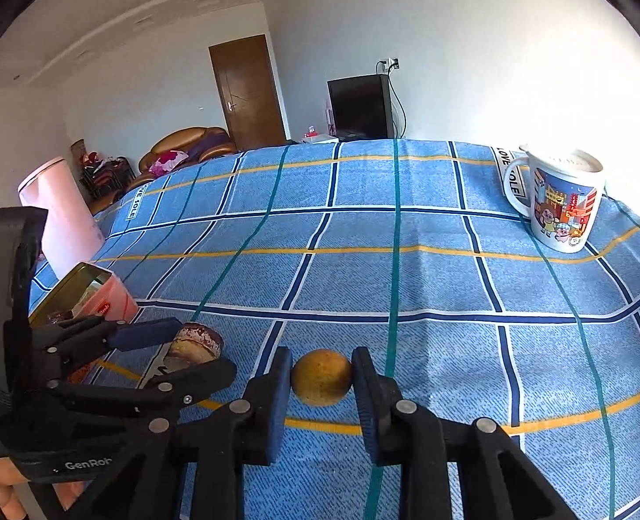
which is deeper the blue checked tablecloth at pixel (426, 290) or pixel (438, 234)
pixel (438, 234)

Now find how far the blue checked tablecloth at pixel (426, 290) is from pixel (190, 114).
443.2 cm

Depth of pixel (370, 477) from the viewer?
9.4 cm

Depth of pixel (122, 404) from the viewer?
7.5 cm

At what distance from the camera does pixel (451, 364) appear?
13.6 cm

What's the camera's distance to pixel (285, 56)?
294.2 cm

